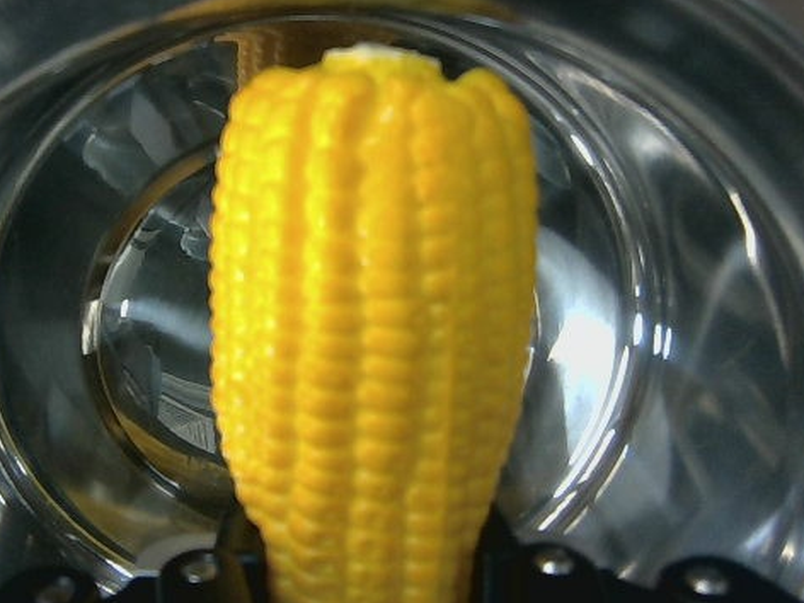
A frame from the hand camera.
The corn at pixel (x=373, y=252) sits 8 centimeters from the gripper's fingertips.
